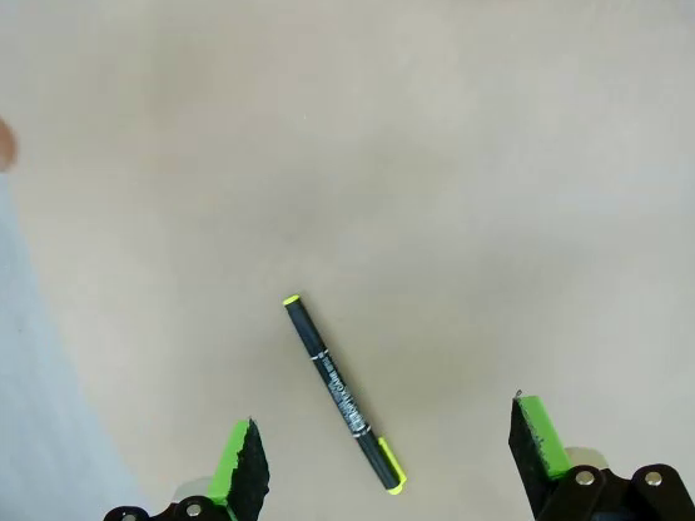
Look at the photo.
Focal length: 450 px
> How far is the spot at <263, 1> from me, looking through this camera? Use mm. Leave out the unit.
220
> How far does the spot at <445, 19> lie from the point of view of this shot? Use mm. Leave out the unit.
207
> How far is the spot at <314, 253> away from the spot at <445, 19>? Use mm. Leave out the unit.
142
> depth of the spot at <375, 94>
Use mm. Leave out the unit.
220
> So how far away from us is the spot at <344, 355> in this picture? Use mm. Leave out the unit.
245
